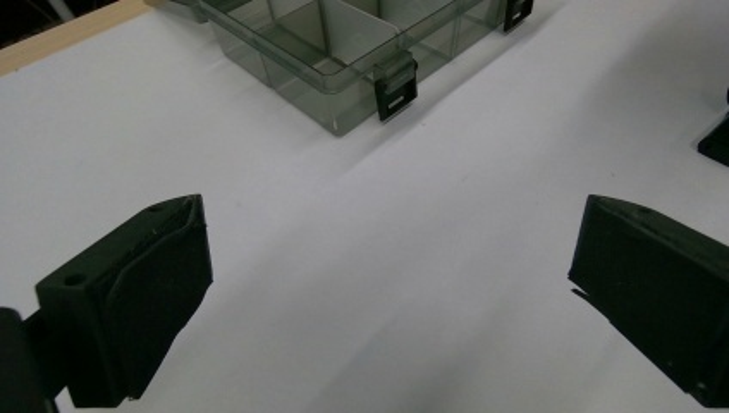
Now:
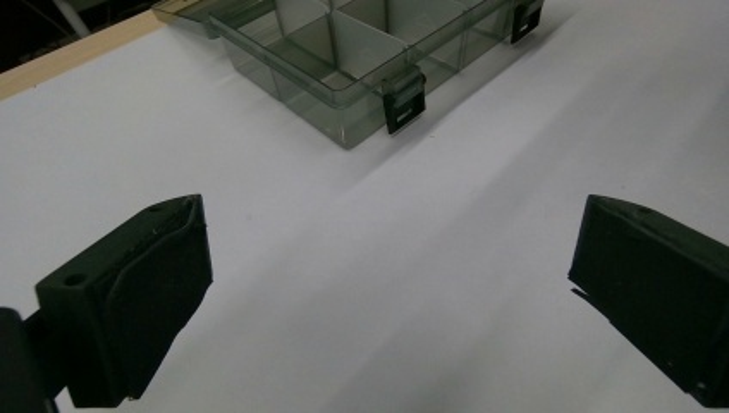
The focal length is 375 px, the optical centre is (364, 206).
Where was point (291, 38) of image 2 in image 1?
[281, 23]
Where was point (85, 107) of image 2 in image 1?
[69, 92]
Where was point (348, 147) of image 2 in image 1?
[339, 134]
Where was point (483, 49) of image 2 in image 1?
[476, 36]
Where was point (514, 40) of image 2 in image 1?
[507, 28]
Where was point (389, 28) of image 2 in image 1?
[381, 13]
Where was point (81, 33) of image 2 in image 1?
[65, 18]
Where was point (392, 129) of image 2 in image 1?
[383, 117]
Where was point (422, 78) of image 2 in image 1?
[413, 64]
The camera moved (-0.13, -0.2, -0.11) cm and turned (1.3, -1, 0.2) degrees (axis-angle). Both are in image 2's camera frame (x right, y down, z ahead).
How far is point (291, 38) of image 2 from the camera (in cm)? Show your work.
Same point in image 1: (281, 23)
Lens distortion: small
Without the rotation = (281, 23) rotated by (-1.3, 1, -0.2) degrees = (288, 34)
Disparity in y = 34 − 38 = -4 px, too small to triangulate
Depth ≈ 21.3 cm
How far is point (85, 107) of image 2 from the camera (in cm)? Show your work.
Same point in image 1: (69, 92)
Lens distortion: small
Without the rotation = (69, 92) rotated by (-1.3, 1, -0.2) degrees = (81, 104)
Disparity in x = 81 − 85 = -4 px, too small to triangulate
Depth ≈ 25.8 cm
